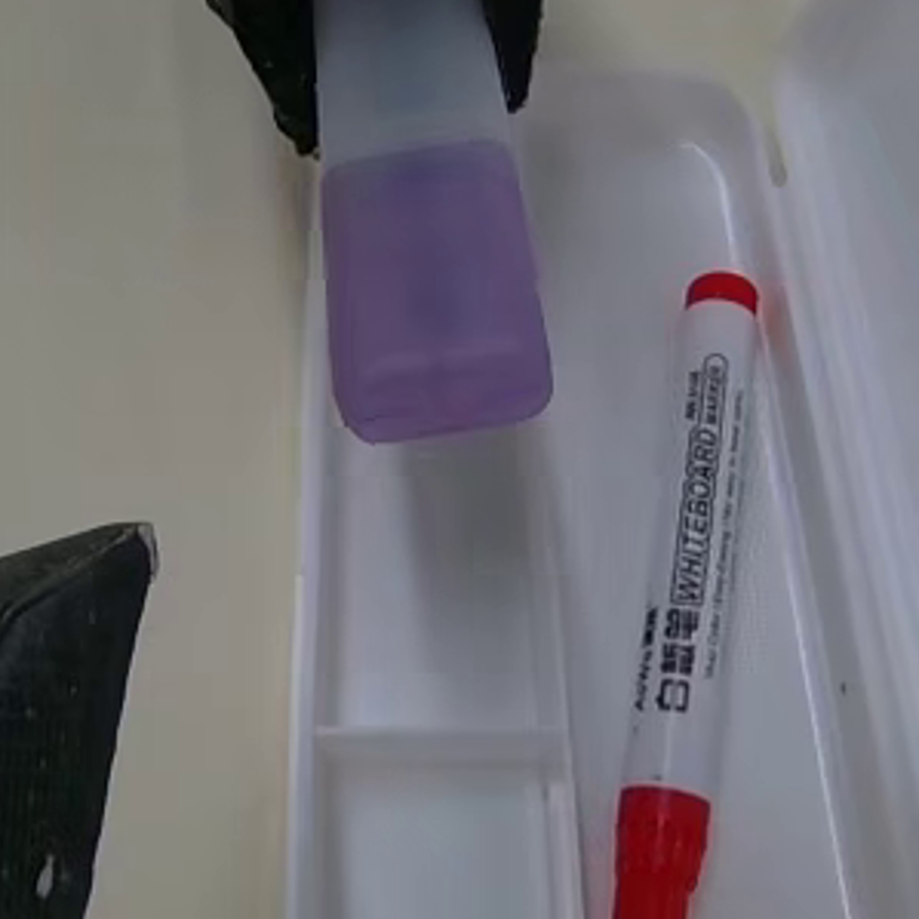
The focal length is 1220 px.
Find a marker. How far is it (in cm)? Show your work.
Pixel: (680, 690)
Endpoints: (645, 647), (721, 657)
Span in the image = √((721 − 645)² + (657 − 647)²) = 77 px
Real span ≈ 1.2 cm
Distance from the camera = focal length × real span / span in the image = 1220 × 1.2 / 77 = 19.0 cm
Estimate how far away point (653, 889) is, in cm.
17.2
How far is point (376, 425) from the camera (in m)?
0.142
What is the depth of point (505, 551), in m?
0.202
